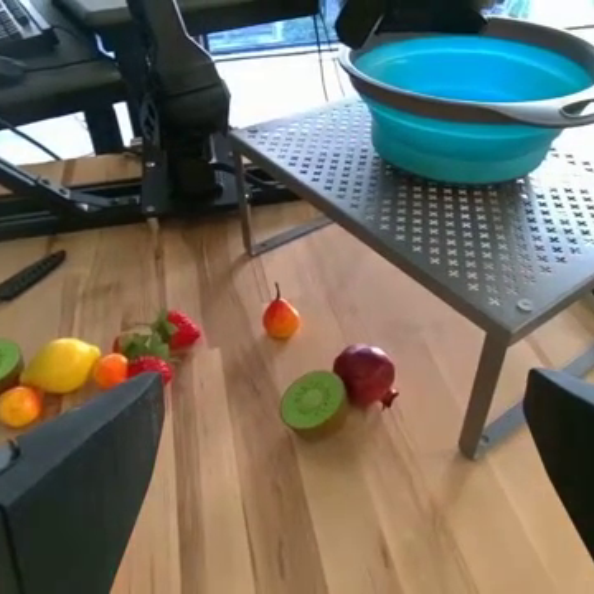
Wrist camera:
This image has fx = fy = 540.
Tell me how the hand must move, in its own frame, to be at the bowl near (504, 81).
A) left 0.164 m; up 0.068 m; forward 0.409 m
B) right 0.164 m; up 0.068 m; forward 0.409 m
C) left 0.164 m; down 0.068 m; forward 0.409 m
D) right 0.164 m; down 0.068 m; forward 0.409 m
B
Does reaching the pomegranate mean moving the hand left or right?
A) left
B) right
B
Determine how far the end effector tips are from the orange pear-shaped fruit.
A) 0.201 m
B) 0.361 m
B
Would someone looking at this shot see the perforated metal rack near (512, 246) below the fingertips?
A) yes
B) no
B
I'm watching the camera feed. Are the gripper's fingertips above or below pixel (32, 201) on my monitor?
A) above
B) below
B
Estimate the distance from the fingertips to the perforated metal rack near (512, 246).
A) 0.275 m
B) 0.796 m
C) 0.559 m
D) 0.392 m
A
